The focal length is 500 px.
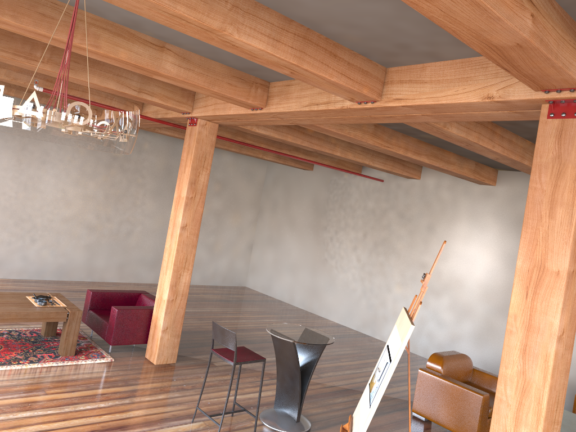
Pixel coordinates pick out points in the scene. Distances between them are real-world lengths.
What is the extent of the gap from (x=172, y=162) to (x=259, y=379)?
6.18 meters

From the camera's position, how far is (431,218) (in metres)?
9.06

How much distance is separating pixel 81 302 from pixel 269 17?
6955 mm

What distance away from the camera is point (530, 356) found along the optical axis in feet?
9.56

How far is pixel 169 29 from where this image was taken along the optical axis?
389 cm

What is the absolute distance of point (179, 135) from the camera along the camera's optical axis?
9271 mm

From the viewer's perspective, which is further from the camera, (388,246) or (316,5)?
(388,246)

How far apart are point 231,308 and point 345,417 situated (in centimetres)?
478

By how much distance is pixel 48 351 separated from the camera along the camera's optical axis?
5.89m

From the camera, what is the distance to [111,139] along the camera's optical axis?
2338mm

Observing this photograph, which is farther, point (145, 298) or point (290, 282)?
point (290, 282)

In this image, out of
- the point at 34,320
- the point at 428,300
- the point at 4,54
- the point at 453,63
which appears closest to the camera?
the point at 453,63

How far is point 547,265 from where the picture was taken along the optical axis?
2.92m

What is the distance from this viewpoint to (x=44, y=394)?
482 cm

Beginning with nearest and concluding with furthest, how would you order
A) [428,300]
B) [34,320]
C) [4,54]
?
[4,54] → [34,320] → [428,300]

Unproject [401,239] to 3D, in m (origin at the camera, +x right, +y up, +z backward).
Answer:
(2.16, -0.89, -9.48)

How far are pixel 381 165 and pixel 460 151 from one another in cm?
170

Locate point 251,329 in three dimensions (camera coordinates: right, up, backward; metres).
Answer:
(-0.64, -2.36, -8.61)

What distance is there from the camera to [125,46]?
403 centimetres

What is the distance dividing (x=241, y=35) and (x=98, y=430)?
3.54 m

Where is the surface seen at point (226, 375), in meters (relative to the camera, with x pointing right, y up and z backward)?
(-0.76, -2.26, -6.18)

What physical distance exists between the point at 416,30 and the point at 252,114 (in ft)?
8.13

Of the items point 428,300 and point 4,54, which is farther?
point 428,300
